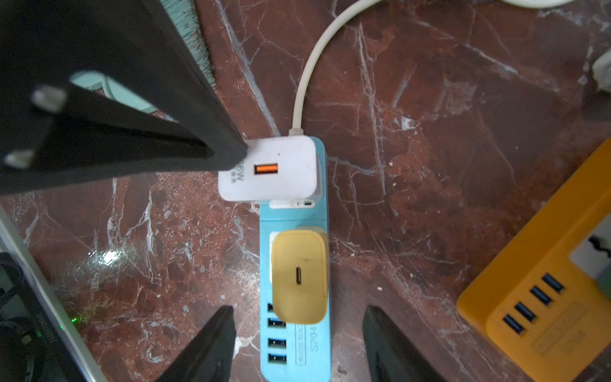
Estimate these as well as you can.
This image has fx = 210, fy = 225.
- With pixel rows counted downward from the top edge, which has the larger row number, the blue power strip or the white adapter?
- the blue power strip
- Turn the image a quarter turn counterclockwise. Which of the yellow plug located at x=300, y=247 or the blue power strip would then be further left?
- the yellow plug
